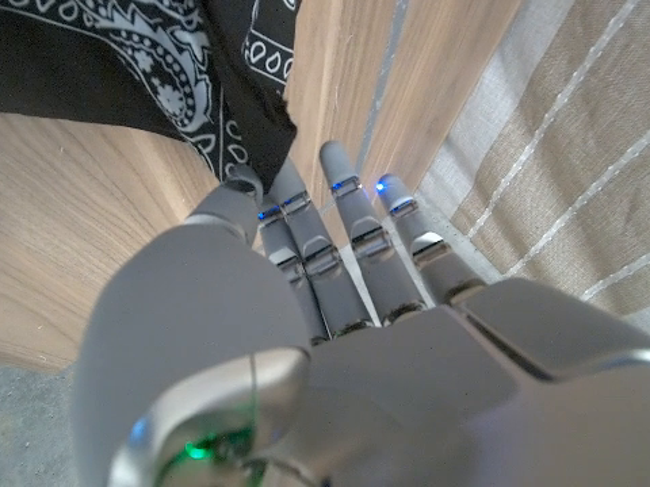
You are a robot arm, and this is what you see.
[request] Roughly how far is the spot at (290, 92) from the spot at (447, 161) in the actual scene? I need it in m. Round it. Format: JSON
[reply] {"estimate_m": 0.49}
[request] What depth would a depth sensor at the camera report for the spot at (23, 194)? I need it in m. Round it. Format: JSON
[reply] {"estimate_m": 0.18}
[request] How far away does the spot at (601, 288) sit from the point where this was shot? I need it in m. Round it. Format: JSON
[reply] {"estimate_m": 0.54}
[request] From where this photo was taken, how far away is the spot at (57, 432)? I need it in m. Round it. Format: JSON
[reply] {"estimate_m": 0.53}
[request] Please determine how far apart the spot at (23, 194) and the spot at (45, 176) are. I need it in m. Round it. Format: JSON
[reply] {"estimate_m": 0.02}
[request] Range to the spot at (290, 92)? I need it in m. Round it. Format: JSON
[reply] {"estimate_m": 0.27}
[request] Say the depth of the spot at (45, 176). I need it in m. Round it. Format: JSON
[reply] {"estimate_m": 0.18}
